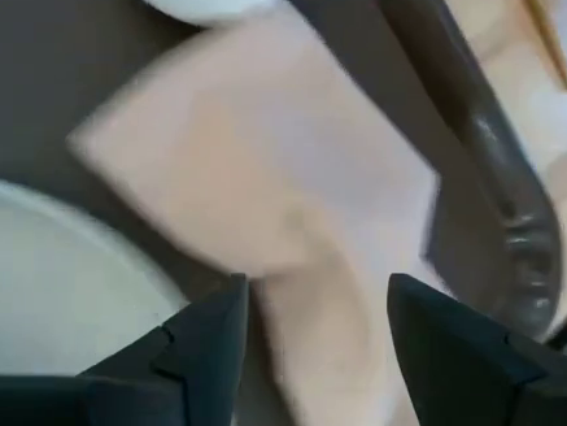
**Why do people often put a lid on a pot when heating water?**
A lid traps heat and steam, so the water boils faster.

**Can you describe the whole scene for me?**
A pale pinkish piece of cloth or paper lies on a dark surface, with part of a whitish round object to its left and another pale object at the top. A dark, shiny raised edge runs down the right side, with something lighter beyond it. Two black gripper fingers reach in from the bottom, and the image is quite blurry.

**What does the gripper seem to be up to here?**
It seems to be reaching for or handling the pale cloth or napkin.

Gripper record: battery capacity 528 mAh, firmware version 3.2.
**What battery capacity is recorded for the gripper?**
The recorded battery capacity is 528 mAh.

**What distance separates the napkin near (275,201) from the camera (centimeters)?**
19.4

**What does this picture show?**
It is a blurry close-up of a pale, folded cloth or napkin on a dark surface, with two black gripper fingers at the bottom edge.

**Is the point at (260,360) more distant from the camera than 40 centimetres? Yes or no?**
No.

